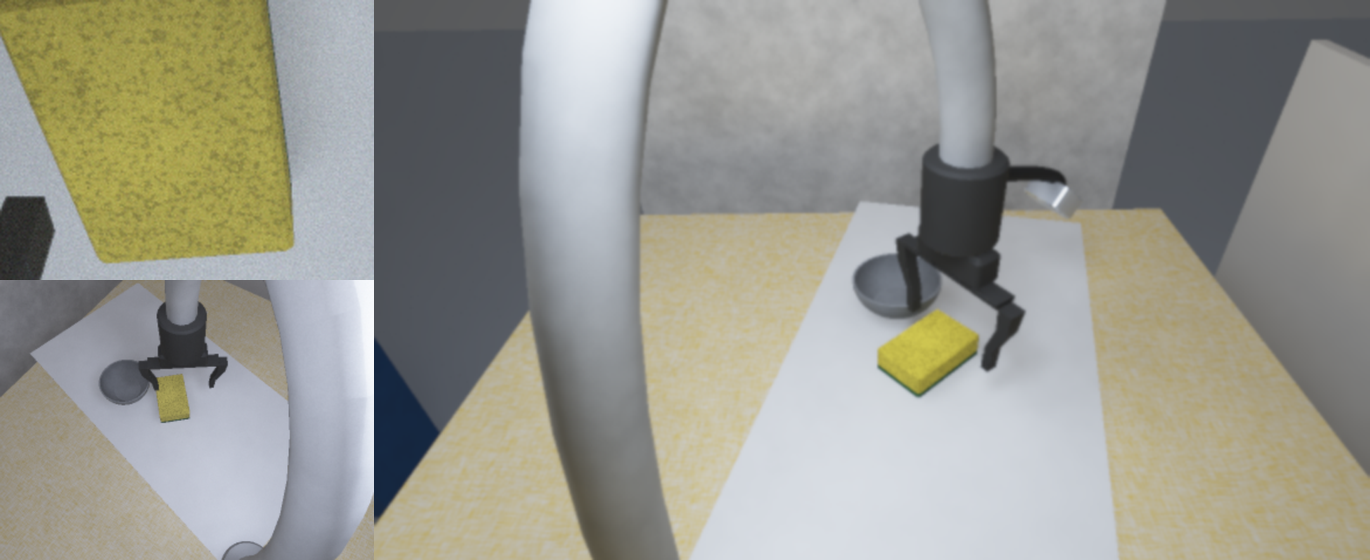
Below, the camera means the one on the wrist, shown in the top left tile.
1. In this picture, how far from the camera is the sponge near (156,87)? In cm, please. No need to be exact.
16cm or so.
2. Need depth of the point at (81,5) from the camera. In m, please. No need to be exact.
The camera is 0.15m from the point at (81,5).
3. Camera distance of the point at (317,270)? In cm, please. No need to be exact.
The point at (317,270) sits about 26cm away.
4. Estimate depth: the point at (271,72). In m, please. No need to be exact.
The depth is 0.16m.
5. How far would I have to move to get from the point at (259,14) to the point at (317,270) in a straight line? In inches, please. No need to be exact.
~5in
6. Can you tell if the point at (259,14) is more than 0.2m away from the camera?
no
